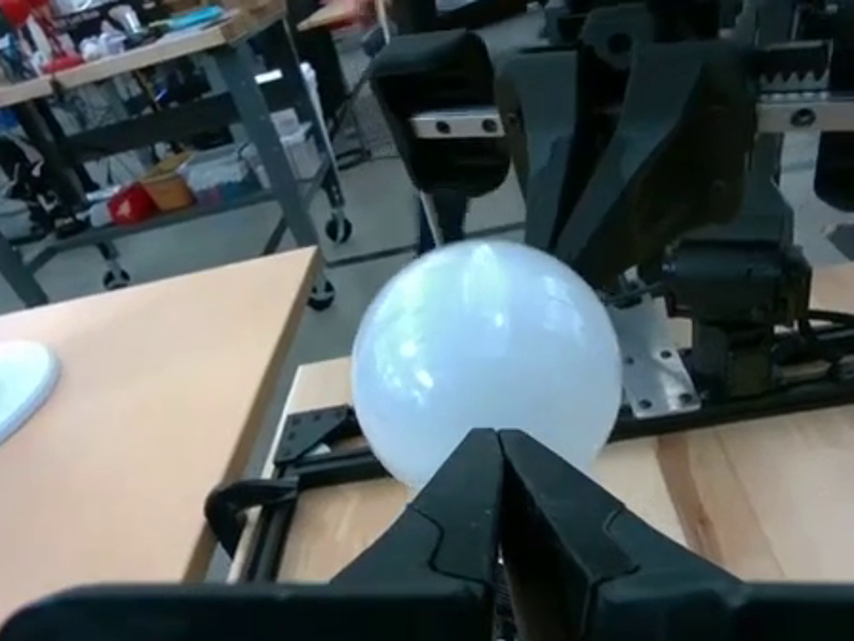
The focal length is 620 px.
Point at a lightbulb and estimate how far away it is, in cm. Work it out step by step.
Location: (484, 352)
Edge pixels: (353, 377), (617, 344)
Apparent size = sqrt((617 - 353)**2 + (377 - 344)**2) = 266 px
True size ~ 5.9 cm
Depth = focal length * true size / apparent size = 620 * 5.9 / 266 = 13.8 cm
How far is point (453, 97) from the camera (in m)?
0.227
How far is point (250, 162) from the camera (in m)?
2.268
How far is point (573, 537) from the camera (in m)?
0.067
